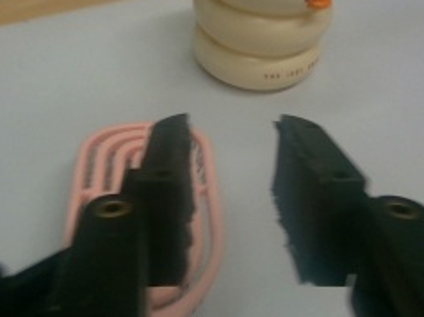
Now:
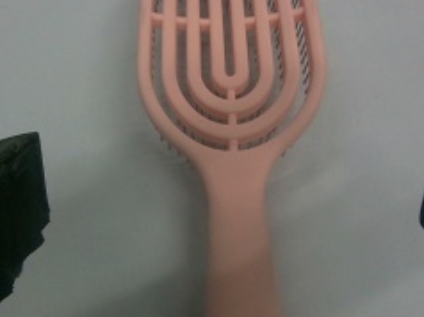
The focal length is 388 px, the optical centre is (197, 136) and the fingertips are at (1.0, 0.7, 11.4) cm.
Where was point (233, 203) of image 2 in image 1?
out of view
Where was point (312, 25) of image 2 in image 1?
[213, 198]
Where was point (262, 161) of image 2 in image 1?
out of view
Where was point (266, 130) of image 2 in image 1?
[176, 291]
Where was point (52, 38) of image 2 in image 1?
out of view
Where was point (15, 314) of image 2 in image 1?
out of view
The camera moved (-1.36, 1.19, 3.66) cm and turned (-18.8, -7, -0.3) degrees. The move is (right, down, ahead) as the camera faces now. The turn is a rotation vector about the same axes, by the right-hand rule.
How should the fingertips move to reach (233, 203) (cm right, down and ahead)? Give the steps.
Same point in image 1: out of view, so can't triangulate
Estimated depth ≈ 13.5 cm
Right of the camera = (x - centre x) · depth / focal length = (233 - 197) · 13.5 / 388 = 1.3 cm
Down from the camera = (y - centre y) · depth / focal length = (203 - 136) · 13.5 / 388 = 2.3 cm
Offset = (right, down, depth) - fingertips = (1.3, 2.3, 13.5) - (1.0, 0.7, 11.4) = (0.3, 1.6, 2.1) cm
Between the fingers? no
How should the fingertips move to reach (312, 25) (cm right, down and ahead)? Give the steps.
Same point in image 1: (213, 198)
Lens distortion: small
Without the rotation = (213, 198) rotated by (18.8, 7, 0.3) degrees = (261, 70)
Parallax in x = 261 - 312 = -51 px
Pixels from centre = 261 - 197 = 64 px
Depth = (focal length · move right - pixels from centre · move ahead) / parallax = (388 · (-1.36) - 64 · 3.66) / (-51) = (-527.68 - 234.24) / (-51) = -761.92 / (-51) = 14.9 cm
Right of the camera = (x - centre x) · depth / focal length = (312 - 197) · 14.9 / 388 = 4.4 cm
Down from the camera = (y - centre y) · depth / focal length = (25 - 136) · 14.9 / 388 = -4.3 cm
Offset = (right, down, depth) - fingertips = (4.4, -4.3, 14.9) - (1.0, 0.7, 11.4) = (3.4, -5.0, 3.5) cm
Between the fingers? no
